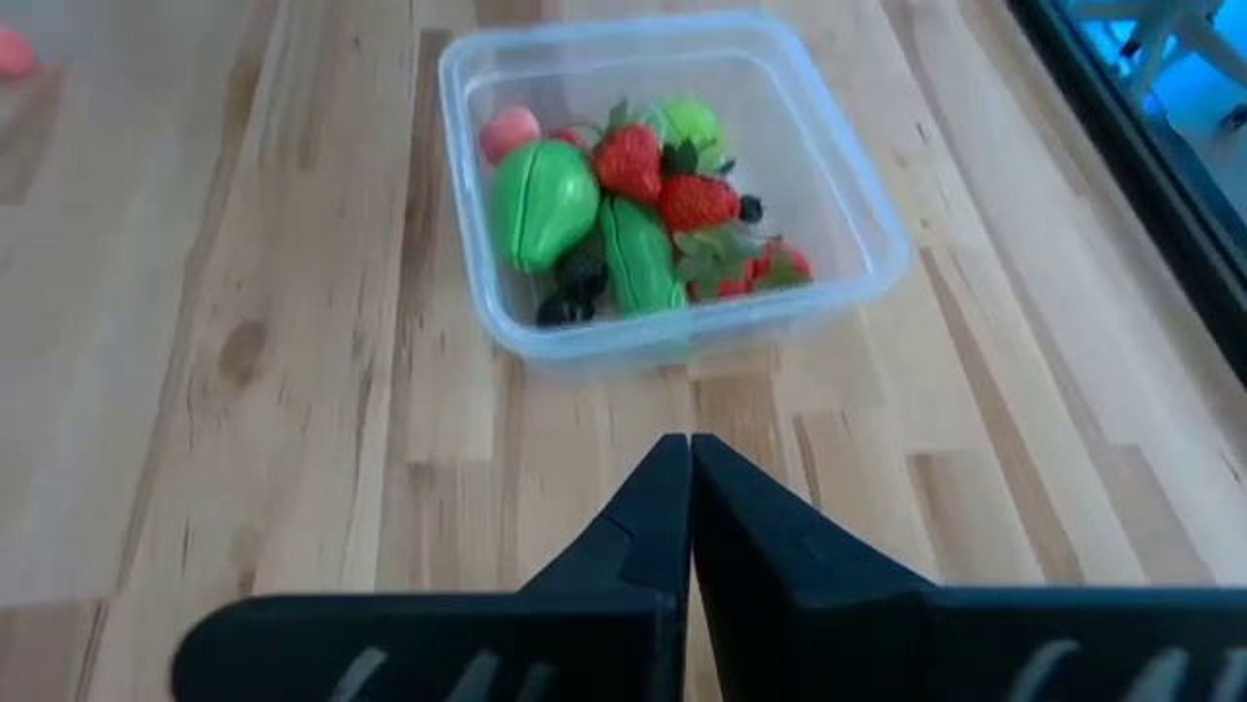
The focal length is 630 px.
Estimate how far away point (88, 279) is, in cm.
28.9
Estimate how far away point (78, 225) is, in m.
0.30
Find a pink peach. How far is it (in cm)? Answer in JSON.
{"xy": [513, 127], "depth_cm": 30.0}
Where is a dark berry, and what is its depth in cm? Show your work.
Pixel: (566, 309)
Edges: (538, 309), (593, 309)
Size in the image = 593 − 538 = 55 px
Real size ≈ 2.5 cm
Depth = focal length × real size / size in the image = 630 × 2.5 / 55 = 28.6 cm
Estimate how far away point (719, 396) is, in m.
0.29
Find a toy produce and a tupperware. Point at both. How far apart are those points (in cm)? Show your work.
Toy produce: at (542, 203), depth ≈ 28.1 cm
Tupperware: at (725, 59), depth ≈ 32.4 cm
Difference in the image plane ≈ 12.2 cm
Depth difference = 32.4 − 28.1 = 4.3 cm
Distance = √(difference in the image plane² + depth difference²) = √(12.2² + 4.3²) = 12.9 cm
